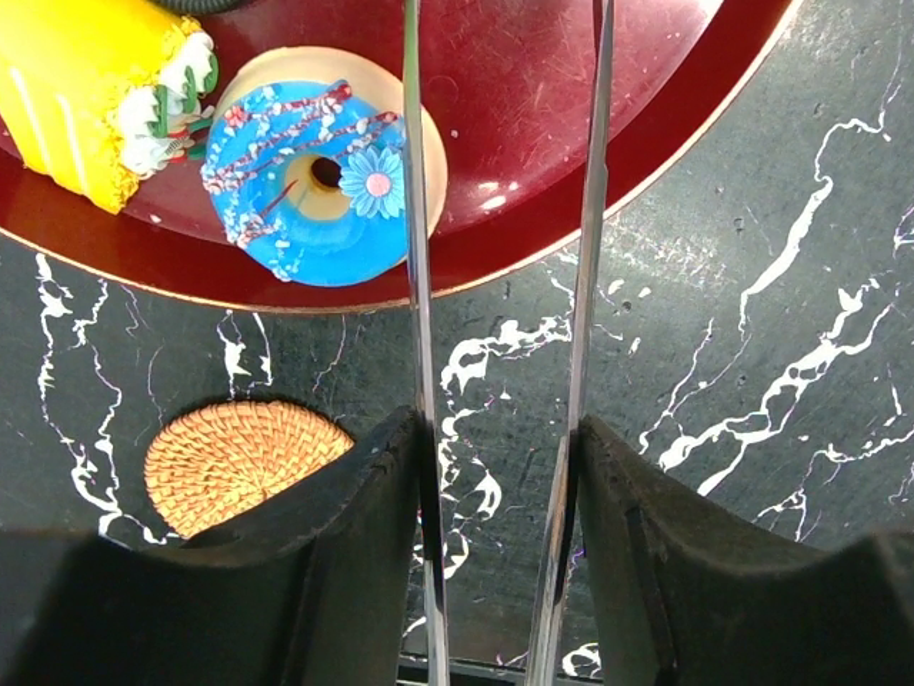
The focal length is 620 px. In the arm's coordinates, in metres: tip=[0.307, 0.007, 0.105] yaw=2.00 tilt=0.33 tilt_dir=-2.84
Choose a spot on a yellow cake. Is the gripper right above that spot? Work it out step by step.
Yellow cake: at (96, 65)
Spot straight below the gripper: (490, 268)
Error right in the image: about -0.093 m
Error up in the image: about 0.075 m
Image right, in the arm's axes = (cos(yaw), sin(yaw)) = (cos(2.00), sin(2.00)) = (-0.416, 0.909)
Image up, in the arm's axes = (-sin(yaw), cos(yaw)) = (-0.909, -0.416)
Move = error right * image right + error up * image up = -0.093 * (-0.416, 0.909) + 0.075 * (-0.909, -0.416) = (-0.029, -0.116) m
Target = tip + move = (0.307, 0.007) + (-0.029, -0.116) = (0.278, -0.109) m
Length of the move = sqrt((-0.029)^2 + (-0.116)^2) = 0.120 m
Lined up (within 0.02 m)? 0.120 >= 0.02, so no
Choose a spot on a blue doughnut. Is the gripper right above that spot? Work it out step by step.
Blue doughnut: at (293, 120)
Spot straight below the gripper: (490, 268)
Error right in the image: about -0.051 m
Error up in the image: about 0.061 m
Image right, in the arm's axes = (cos(yaw), sin(yaw)) = (cos(2.00), sin(2.00)) = (-0.416, 0.909)
Image up, in the arm's axes = (-sin(yaw), cos(yaw)) = (-0.909, -0.416)
Move = error right * image right + error up * image up = -0.051 * (-0.416, 0.909) + 0.061 * (-0.909, -0.416) = (-0.034, -0.072) m
Target = tip + move = (0.307, 0.007) + (-0.034, -0.072) = (0.273, -0.065) m
Length of the move = sqrt((-0.034)^2 + (-0.072)^2) = 0.080 m
Lined up (within 0.02 m)? 0.080 >= 0.02, so no
